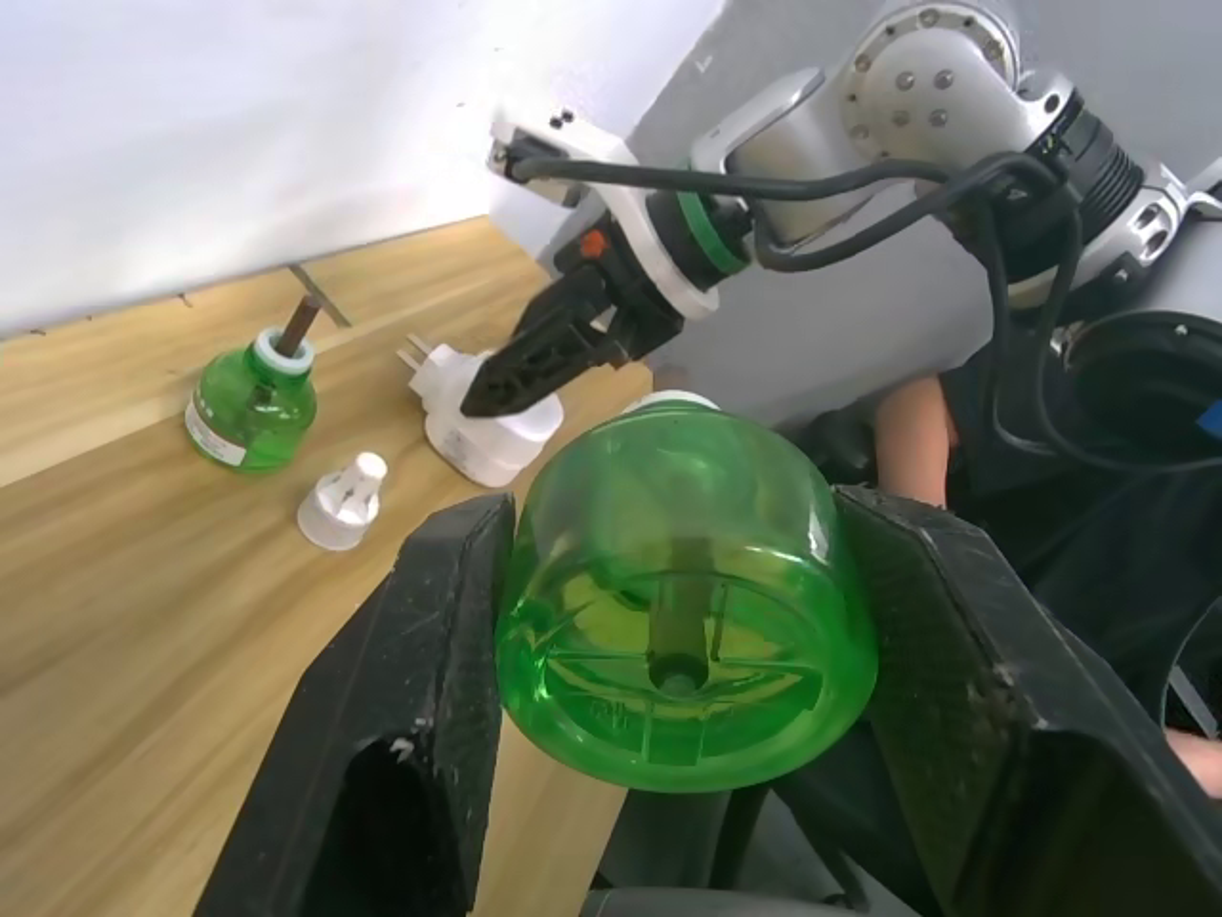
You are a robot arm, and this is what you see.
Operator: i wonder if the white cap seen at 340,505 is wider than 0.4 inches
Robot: Yes.
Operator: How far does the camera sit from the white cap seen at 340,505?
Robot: 11.8 inches.
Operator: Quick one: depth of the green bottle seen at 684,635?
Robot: 3.2 inches.
